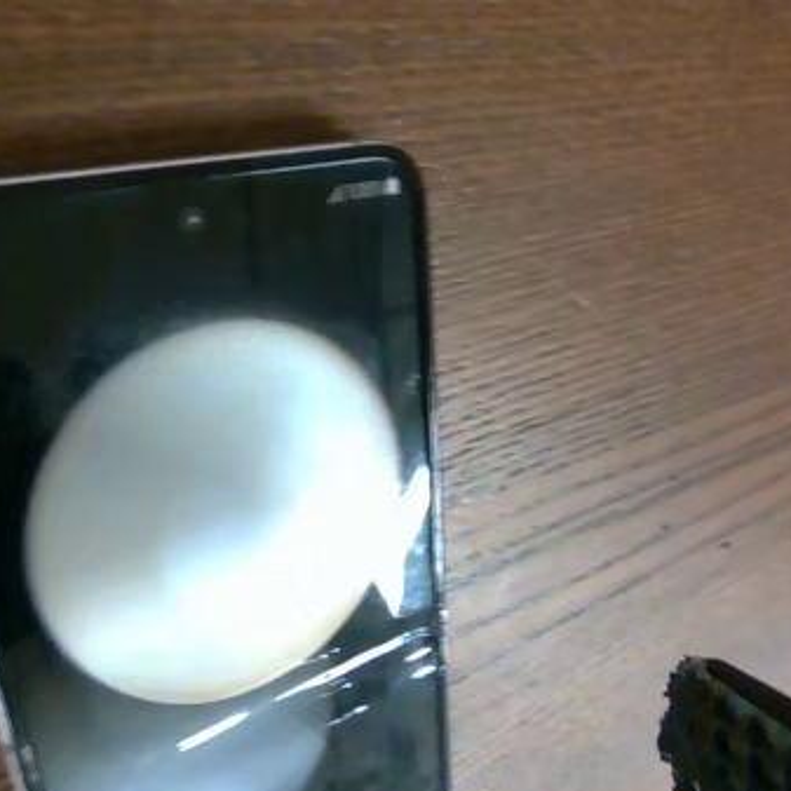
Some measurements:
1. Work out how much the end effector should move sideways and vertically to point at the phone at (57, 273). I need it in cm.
2.9 cm to the left; 5.0 cm up
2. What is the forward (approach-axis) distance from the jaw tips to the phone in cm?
~1.2 cm
